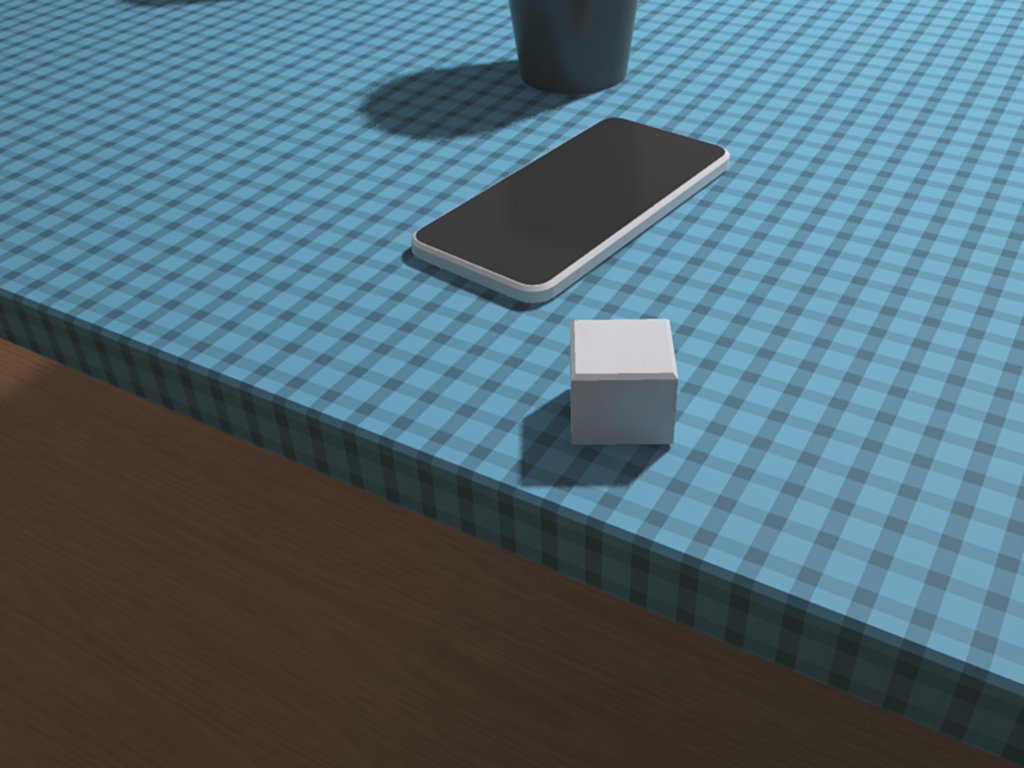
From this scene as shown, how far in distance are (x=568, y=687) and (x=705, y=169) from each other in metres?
0.720

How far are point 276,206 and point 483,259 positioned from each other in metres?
0.114

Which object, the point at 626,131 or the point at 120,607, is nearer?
the point at 626,131

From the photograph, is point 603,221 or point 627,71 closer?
point 603,221

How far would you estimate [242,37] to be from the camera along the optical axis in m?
0.633

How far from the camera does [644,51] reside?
1.930 feet

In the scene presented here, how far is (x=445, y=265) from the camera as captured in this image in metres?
0.409

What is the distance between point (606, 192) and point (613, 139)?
0.052 m

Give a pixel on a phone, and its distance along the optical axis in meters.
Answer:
(569, 208), 0.432 meters

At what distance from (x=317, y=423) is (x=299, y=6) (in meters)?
0.424

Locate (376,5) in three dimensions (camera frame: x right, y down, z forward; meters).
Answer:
(-0.088, -0.245, 0.670)

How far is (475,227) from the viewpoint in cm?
42.2

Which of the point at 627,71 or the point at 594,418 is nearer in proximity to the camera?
the point at 594,418

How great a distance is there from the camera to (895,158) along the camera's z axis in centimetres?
47.3

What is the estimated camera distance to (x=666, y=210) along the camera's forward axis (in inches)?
17.20

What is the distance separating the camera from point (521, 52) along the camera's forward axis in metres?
0.546

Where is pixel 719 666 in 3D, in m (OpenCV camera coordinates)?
(0.213, 0.290, 1.064)

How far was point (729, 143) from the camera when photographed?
0.492 meters
